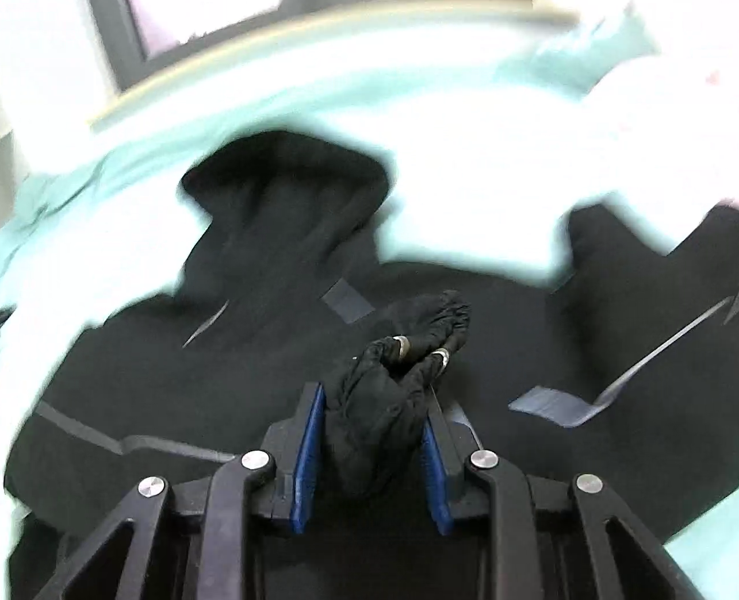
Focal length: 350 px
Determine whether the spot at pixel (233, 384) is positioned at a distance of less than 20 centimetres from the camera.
No

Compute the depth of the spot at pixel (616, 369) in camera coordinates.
16.9 centimetres

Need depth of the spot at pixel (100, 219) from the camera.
59.9 centimetres

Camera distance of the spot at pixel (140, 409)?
24.6 centimetres

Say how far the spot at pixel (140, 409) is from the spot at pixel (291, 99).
69.0 centimetres

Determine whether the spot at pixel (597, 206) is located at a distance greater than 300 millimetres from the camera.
No

